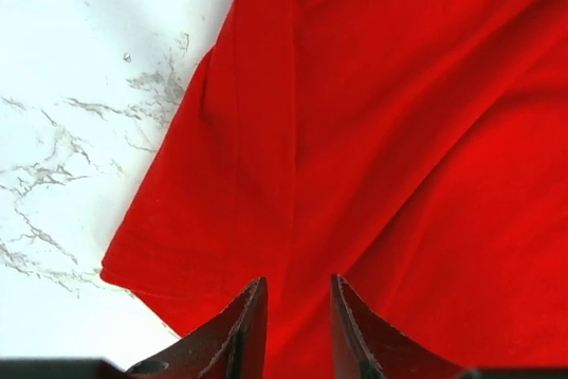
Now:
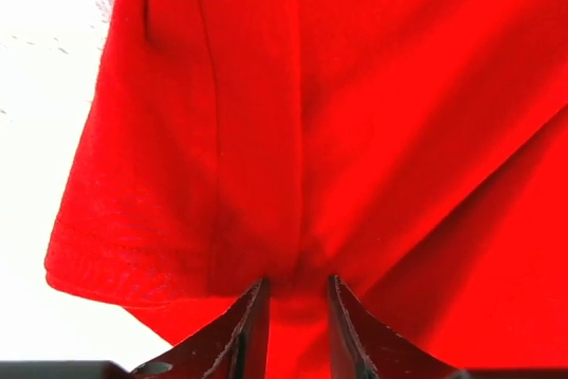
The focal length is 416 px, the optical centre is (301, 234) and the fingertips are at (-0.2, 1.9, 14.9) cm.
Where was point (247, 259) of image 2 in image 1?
[247, 265]
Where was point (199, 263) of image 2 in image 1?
[217, 266]
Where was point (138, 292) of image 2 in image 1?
[170, 285]
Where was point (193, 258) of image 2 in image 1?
[213, 262]
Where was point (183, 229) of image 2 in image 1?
[205, 240]
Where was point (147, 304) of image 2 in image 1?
[176, 295]
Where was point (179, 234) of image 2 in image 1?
[205, 243]
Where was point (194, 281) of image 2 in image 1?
[212, 280]
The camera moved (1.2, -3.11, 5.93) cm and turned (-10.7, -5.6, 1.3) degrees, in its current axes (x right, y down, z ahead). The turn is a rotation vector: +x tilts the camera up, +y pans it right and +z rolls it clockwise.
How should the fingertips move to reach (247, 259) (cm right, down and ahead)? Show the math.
Match in image 1: (247, 265)
Lens distortion: small
Without the rotation = (247, 265) rotated by (10.7, 5.6, -1.3) degrees = (288, 188)
Disparity in y = 188 - 259 = -71 px
Pixels from centre = 188 - 234 = -46 px
Depth = (focal length * move down - pixels from centre * move ahead) / disparity = (416 * (-3.11) - (-46) * 5.93) / (-71) = (-1293.76 - (-272.78)) / (-71) = -1020.98 / (-71) = 14.4 cm
Right of the camera = (x - centre x) * depth / focal length = (247 - 301) * 14.4 / 416 = -1.9 cm
Down from the camera = (y - centre y) * depth / focal length = (259 - 234) * 14.4 / 416 = 0.9 cm
Offset = (right, down, depth) - fingertips = (-1.9, 0.9, 14.4) - (-0.2, 1.9, 14.9) = (-1.7, -1.0, -0.5) cm
Would closing now pinch that exact spot? maybe
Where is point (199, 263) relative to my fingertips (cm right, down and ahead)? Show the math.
Match in image 1: (217, 266)
Lens distortion: small
Without the rotation = (217, 266) rotated by (10.7, 5.6, -1.3) degrees = (258, 190)
Disparity in y = 190 - 263 = -73 px
Pixels from centre = 190 - 234 = -44 px
Depth = (focal length * move down - pixels from centre * move ahead) / disparity = (416 * (-3.11) - (-44) * 5.93) / (-73) = (-1293.76 - (-260.92)) / (-73) = -1032.84 / (-73) = 14.1 cm
Right of the camera = (x - centre x) * depth / focal length = (199 - 301) * 14.1 / 416 = -3.5 cm
Down from the camera = (y - centre y) * depth / focal length = (263 - 234) * 14.1 / 416 = 1.0 cm
Offset = (right, down, depth) - fingertips = (-3.5, 1.0, 14.1) - (-0.2, 1.9, 14.9) = (-3.3, -0.9, -0.8) cm
Would closing now pinch that exact spot? maybe
